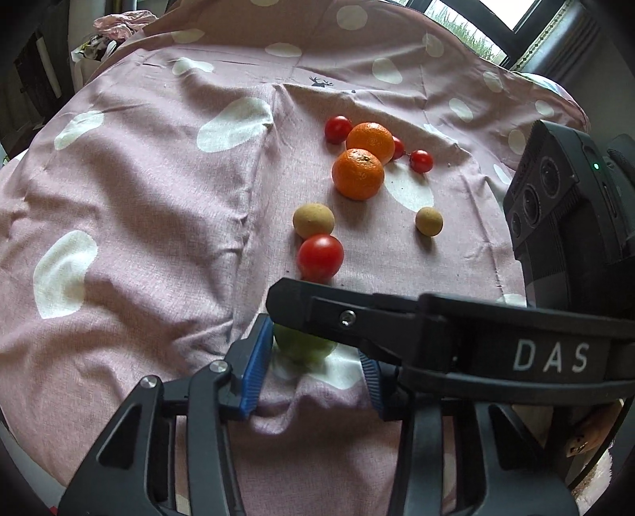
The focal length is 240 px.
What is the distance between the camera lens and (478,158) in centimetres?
36.0

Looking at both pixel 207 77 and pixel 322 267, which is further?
pixel 207 77

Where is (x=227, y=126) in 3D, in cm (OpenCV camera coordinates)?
(-7.6, -11.2, 17.3)

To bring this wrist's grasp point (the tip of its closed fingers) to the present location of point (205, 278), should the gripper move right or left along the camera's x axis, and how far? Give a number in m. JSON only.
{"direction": "left", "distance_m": 0.054}

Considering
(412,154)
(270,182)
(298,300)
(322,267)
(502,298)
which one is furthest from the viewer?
(412,154)

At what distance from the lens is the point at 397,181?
9.27 inches

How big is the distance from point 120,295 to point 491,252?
0.31 meters

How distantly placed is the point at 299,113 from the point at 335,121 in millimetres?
38

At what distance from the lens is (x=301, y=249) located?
140 mm

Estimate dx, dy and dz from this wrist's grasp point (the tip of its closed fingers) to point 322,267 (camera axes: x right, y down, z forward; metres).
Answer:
(0.002, -0.030, 0.008)

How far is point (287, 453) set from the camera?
3.84 inches

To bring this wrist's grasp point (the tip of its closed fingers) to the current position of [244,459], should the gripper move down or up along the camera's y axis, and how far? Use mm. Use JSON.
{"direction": "down", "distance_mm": 67}

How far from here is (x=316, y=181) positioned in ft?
0.65

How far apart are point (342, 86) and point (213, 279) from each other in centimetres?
35.3

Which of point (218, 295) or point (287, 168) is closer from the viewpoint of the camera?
point (218, 295)

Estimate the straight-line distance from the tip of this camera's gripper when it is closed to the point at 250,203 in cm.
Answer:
8.0

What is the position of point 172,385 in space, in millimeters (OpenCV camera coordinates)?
(-53, 46, 69)

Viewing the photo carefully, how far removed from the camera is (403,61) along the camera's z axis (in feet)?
1.16

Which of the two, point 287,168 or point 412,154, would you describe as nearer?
point 287,168

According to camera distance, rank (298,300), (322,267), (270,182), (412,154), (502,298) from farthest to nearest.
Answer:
(412,154), (502,298), (270,182), (322,267), (298,300)

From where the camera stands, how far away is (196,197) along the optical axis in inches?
5.02

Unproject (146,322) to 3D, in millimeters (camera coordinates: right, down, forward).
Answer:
(-84, 30, 95)

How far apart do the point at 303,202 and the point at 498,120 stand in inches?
24.03

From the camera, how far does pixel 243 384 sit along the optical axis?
0.07 m

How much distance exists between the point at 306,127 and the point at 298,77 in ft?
0.47

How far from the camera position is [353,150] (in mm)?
181

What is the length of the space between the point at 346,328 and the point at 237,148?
0.467 feet
